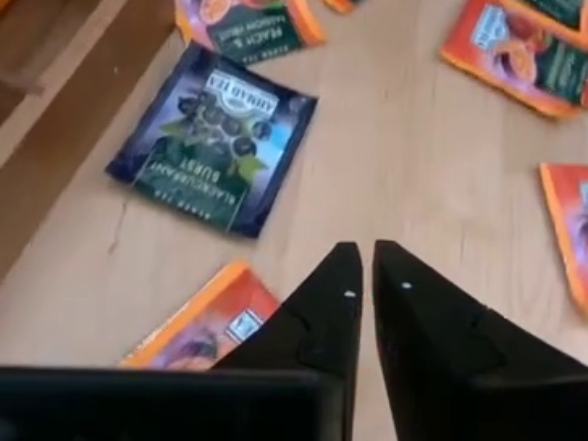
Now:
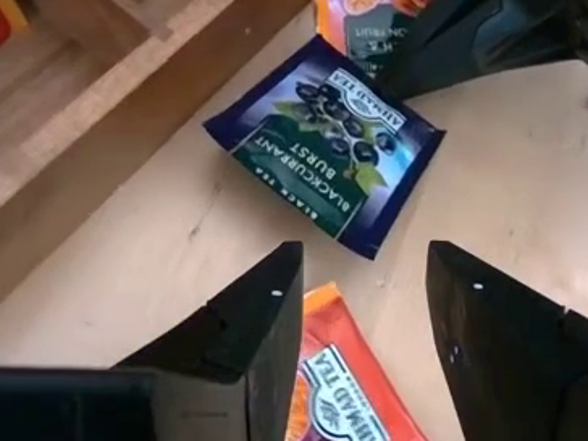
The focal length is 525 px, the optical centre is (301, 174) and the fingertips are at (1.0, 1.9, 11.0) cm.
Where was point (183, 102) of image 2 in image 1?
[75, 142]
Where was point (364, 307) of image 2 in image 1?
[270, 273]
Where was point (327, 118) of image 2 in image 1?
[206, 126]
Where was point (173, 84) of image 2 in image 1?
[59, 130]
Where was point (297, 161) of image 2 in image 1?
[187, 175]
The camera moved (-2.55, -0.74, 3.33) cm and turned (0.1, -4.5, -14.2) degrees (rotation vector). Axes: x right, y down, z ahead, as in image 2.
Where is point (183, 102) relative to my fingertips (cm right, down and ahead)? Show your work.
In image 1: (75, 142)
Lens distortion: small
Without the rotation = (75, 142) rotated by (-0.1, 4.5, 14.2) degrees = (136, 96)
Parallax in x = 136 - 183 = -47 px
Pixels from centre = 136 - 301 = -165 px
Depth = (focal length * move right - pixels from centre * move ahead) / parallax = (525 * (-2.55) - (-165) * 3.33) / (-47) = (-1338.75 - (-549.45)) / (-47) = -789.3 / (-47) = 16.8 cm
Right of the camera = (x - centre x) * depth / focal length = (183 - 301) * 16.8 / 525 = -3.8 cm
Down from the camera = (y - centre y) * depth / focal length = (102 - 174) * 16.8 / 525 = -2.3 cm
Offset = (right, down, depth) - fingertips = (-3.8, -2.3, 16.8) - (1.0, 1.9, 11.0) = (-4.8, -4.2, 5.8) cm
Between the fingers? no
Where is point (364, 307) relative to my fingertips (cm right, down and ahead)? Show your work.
In image 1: (270, 273)
Lens distortion: small
Without the rotation = (270, 273) rotated by (-0.1, 4.5, 14.2) degrees = (287, 268)
Parallax in x = 287 - 364 = -77 px
Pixels from centre = 287 - 301 = -14 px
Depth = (focal length * move right - pixels from centre * move ahead) / parallax = (525 * (-2.55) - (-14) * 3.33) / (-77) = (-1338.75 - (-46.62)) / (-77) = -1292.13 / (-77) = 16.8 cm
Right of the camera = (x - centre x) * depth / focal length = (364 - 301) * 16.8 / 525 = 2.0 cm
Down from the camera = (y - centre y) * depth / focal length = (307 - 174) * 16.8 / 525 = 4.3 cm
Offset = (right, down, depth) - fingertips = (2.0, 4.3, 16.8) - (1.0, 1.9, 11.0) = (1.0, 2.4, 5.8) cm
Between the fingers? no
